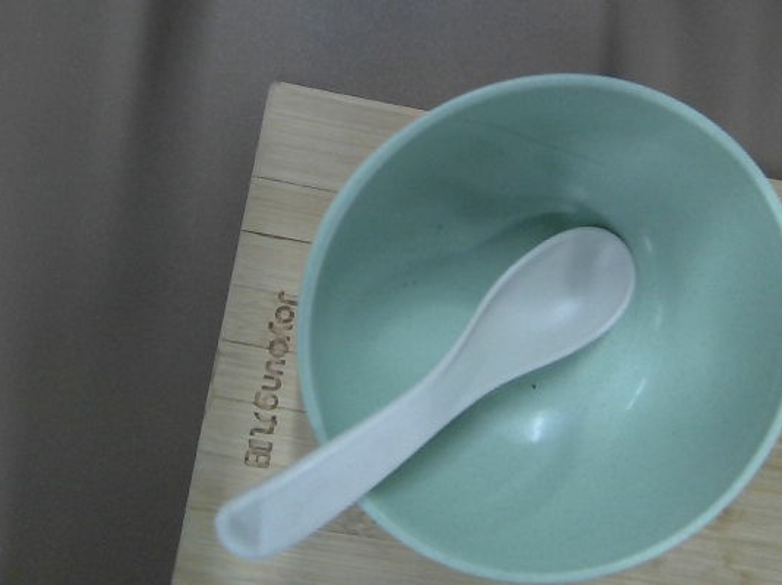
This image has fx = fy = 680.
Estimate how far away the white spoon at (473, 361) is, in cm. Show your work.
Actual size ≈ 14.7 cm
Endpoints: (226, 547), (627, 247)
Size in the image = √((627 − 226)² + (547 − 247)²) = 501 px
Depth = focal length × actual size / size in the image = 680 × 14.7 / 501 = 20.0 cm
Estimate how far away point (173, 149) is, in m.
0.288
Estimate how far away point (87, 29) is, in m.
0.288
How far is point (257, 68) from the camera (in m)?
0.292
